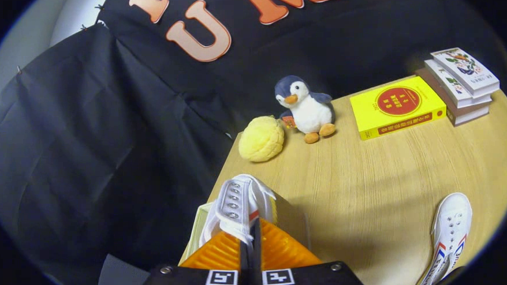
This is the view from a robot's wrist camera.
> Laying a cloth over one half of the frame, left or right, which half leaves the yellow book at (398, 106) uncovered?
left
> If the yellow plush tows the yellow book behind it, which way is the pair heading in the image, left or right?
left
> If this were one lens of a stereo pair, which would show the larger disparity between left and right images: the yellow plush or the yellow book?
the yellow book
